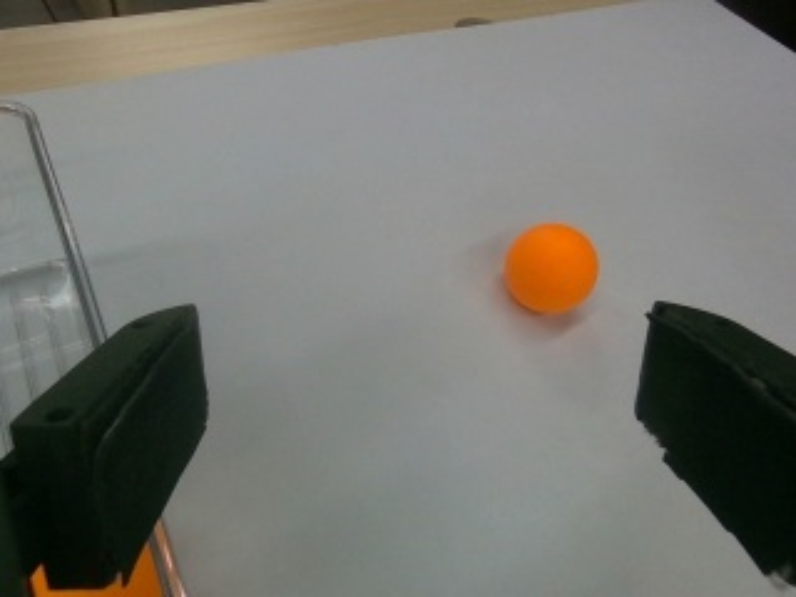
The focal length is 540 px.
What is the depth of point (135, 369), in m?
0.073
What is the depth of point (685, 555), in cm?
19.4
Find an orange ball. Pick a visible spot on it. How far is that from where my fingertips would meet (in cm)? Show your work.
Where the fingertips would meet: at (414, 334), depth ≈ 11.4 cm
Orange ball: at (553, 259), depth ≈ 22.4 cm
Ahead = object depth - fingertip depth = 22.4 - 11.4 = 11.0 cm
Right of the fingertips ≈ 6.7 cm
Down from the fingertips ≈ -2.4 cm
Distance = √(ahead² + right² + down²) = √(11.0² + 6.7² + (-2.4)²) = 13.1 cm
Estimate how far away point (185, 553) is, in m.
0.168
